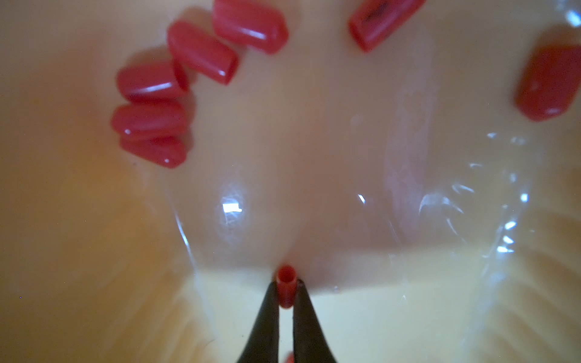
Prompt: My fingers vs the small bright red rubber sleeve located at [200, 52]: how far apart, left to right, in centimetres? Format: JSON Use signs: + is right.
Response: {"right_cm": -2}

